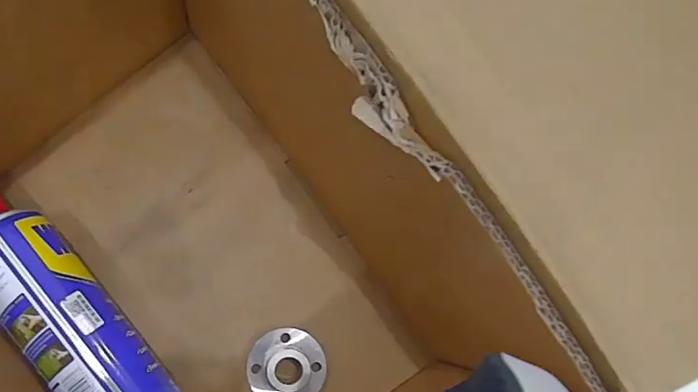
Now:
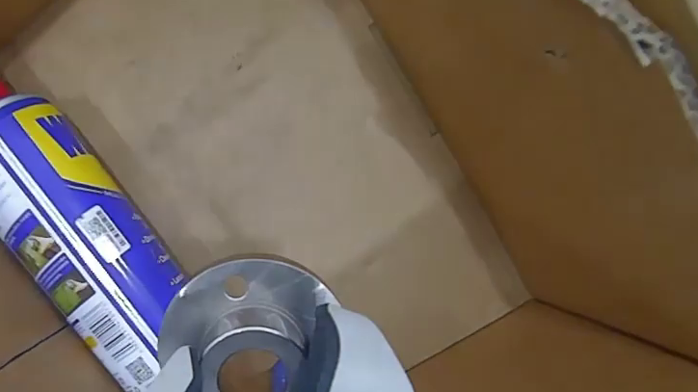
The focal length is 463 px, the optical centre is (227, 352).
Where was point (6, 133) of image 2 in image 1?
[7, 236]
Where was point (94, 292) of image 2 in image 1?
[73, 359]
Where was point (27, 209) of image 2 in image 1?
[21, 293]
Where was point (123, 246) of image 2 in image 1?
[98, 322]
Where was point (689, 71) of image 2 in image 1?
[467, 182]
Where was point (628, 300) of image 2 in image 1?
[486, 345]
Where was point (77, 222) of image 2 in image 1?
[61, 304]
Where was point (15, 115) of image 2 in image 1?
[16, 223]
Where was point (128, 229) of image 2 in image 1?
[102, 310]
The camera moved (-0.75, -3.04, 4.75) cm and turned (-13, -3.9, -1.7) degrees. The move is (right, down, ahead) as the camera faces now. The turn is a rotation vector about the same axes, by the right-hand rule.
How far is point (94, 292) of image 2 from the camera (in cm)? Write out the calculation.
Same point in image 1: (73, 359)
Lens distortion: small
Corrected for the turn = (73, 359) rotated by (13, 3.9, 1.7) degrees = (106, 249)
Disparity in y = 249 - 292 = -43 px
Pixels from centre = 249 - 352 = -103 px
Depth = (focal length × move down - pixels from centre × move ahead) / disparity = (463 × (-3.04) - (-103) × 4.75) / (-43) = (-1407.52 - (-489.25)) / (-43) = -918.27 / (-43) = 21.4 cm
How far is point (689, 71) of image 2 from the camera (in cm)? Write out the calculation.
Same point in image 1: (467, 182)
Lens distortion: too large to triangulate
Depth by eye ≈ 9.8 cm
